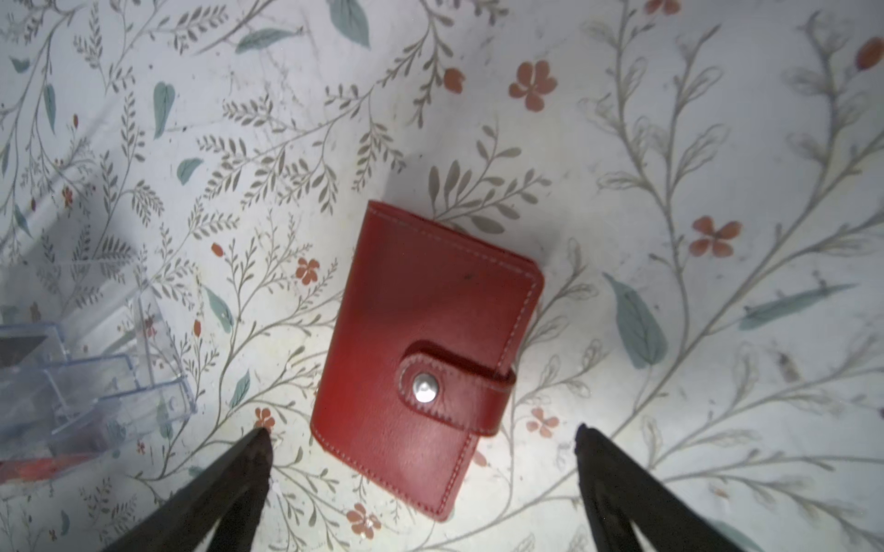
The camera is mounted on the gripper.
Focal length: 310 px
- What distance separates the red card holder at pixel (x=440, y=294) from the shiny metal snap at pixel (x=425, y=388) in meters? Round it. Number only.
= 0.03
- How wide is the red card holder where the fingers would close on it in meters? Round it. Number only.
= 0.07
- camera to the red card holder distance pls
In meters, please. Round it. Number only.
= 0.11
